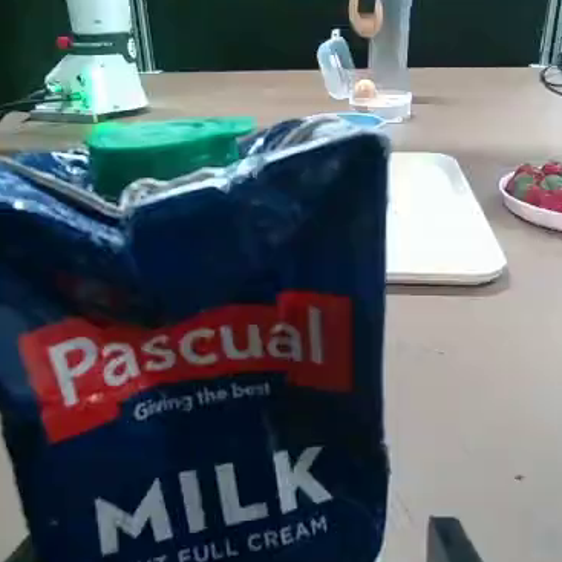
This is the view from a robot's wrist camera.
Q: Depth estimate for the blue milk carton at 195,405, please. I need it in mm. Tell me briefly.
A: The blue milk carton at 195,405 sits about 97 mm away.
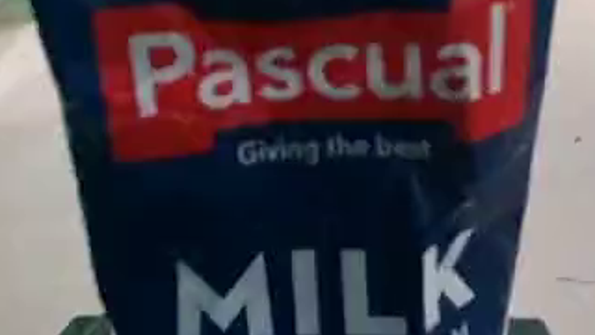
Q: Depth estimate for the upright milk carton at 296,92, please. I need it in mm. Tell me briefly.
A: The upright milk carton at 296,92 sits about 92 mm away.
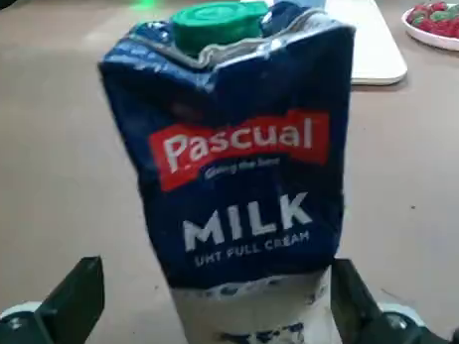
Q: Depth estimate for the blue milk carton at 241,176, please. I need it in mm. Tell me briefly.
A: The blue milk carton sits about 115 mm away.
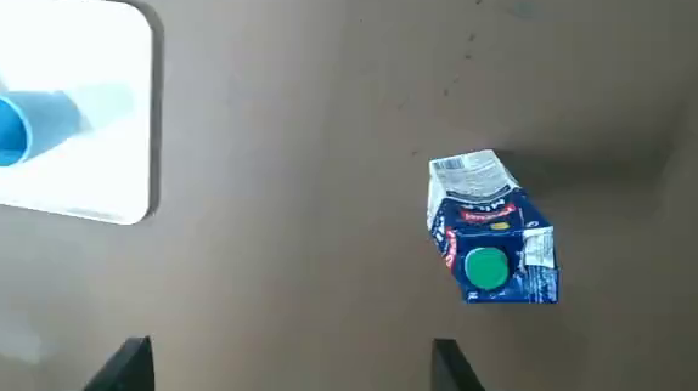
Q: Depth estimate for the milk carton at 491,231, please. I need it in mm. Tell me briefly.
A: The milk carton sits about 360 mm away.
